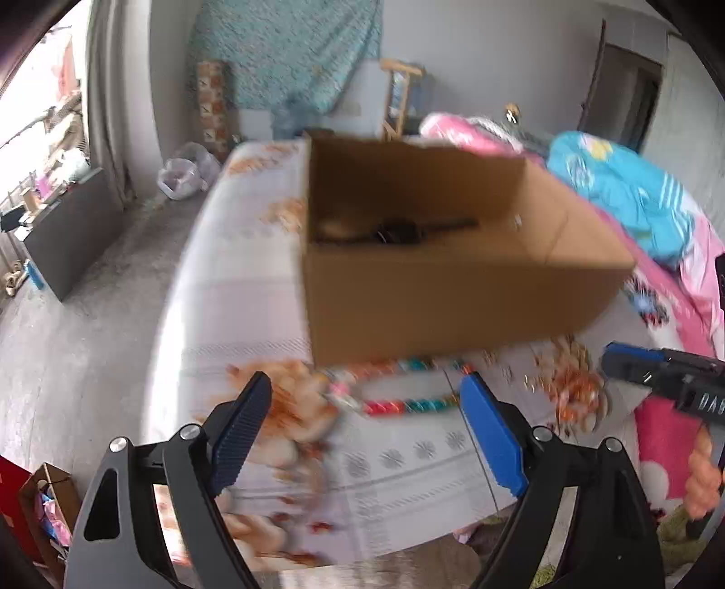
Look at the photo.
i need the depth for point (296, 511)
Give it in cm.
13.9 centimeters
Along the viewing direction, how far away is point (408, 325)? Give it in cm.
17.7 centimeters
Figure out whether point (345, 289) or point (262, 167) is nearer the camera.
point (345, 289)
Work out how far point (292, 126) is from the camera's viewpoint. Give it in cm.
151.8 centimeters
